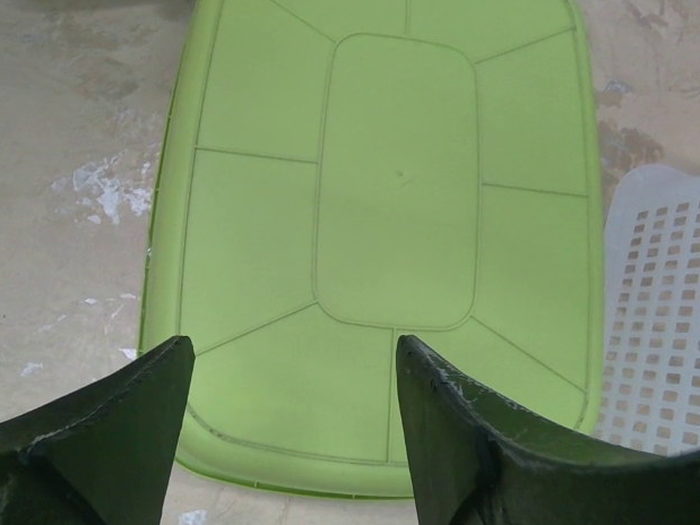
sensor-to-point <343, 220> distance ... 9.8 inches
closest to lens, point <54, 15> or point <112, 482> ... point <112, 482>
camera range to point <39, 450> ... 2.5 inches
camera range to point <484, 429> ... 3.3 inches
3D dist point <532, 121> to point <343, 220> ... 5.0 inches
